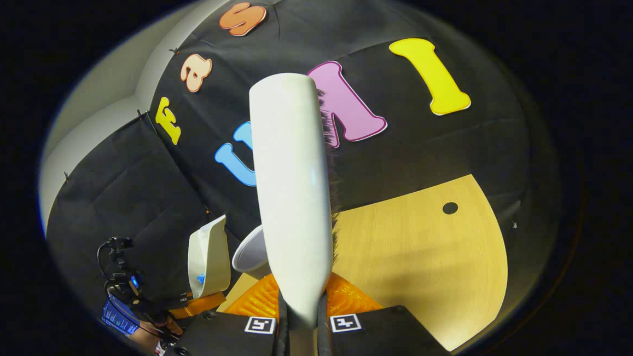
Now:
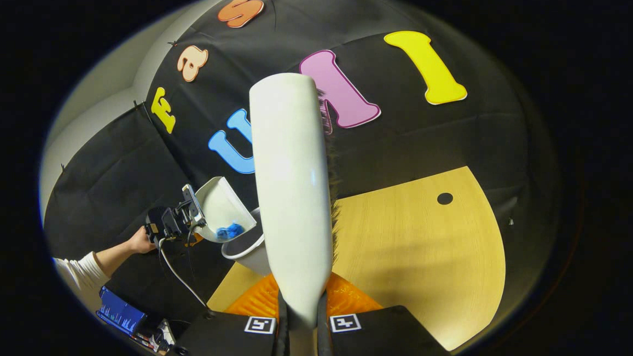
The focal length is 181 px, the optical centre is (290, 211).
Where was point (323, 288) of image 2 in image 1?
on the gripper
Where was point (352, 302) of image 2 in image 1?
on the gripper
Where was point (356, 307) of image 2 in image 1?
on the gripper
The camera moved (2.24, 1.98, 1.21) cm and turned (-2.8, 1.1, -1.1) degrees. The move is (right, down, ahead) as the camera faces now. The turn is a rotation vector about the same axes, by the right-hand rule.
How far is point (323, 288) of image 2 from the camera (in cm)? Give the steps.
Same point in image 1: it moves with the camera, so can't triangulate
Depth by eye ≈ 9.2 cm
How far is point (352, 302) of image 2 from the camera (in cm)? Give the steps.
Same point in image 1: it moves with the camera, so can't triangulate
Depth by eye ≈ 8.5 cm
